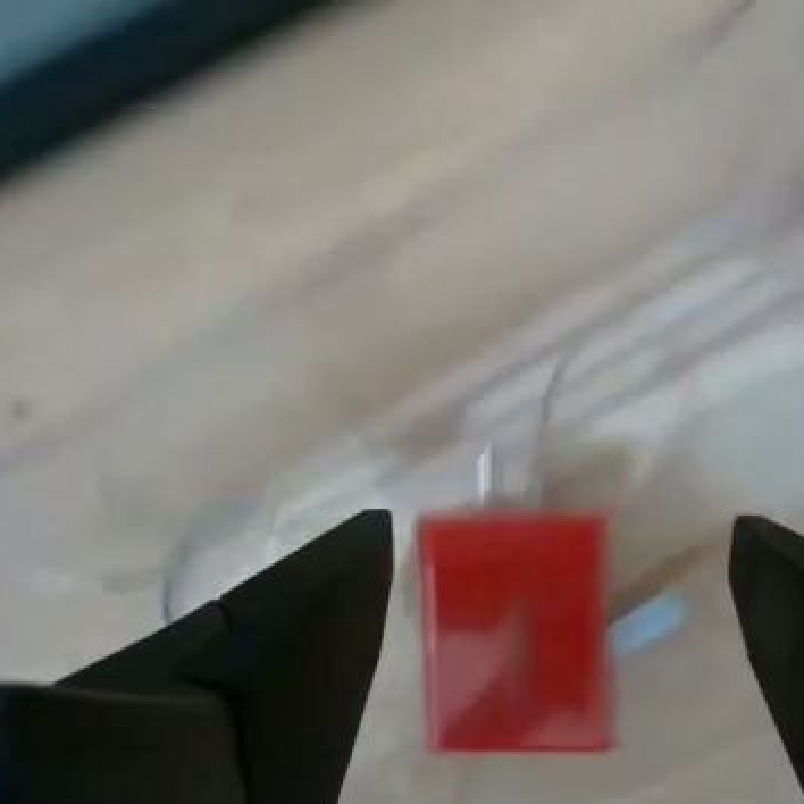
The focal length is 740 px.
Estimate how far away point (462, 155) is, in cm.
22.1
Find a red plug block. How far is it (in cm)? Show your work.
Pixel: (516, 657)
Edge pixels: (511, 511), (519, 751)
Span in pixels = √((519 − 511)² + (751 − 511)²) = 240 px
Real span ≈ 5.5 cm
Depth = focal length × real span / span in pixels = 740 × 5.5 / 240 = 17.0 cm
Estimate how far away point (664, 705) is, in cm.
19.9
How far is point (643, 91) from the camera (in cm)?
21.7
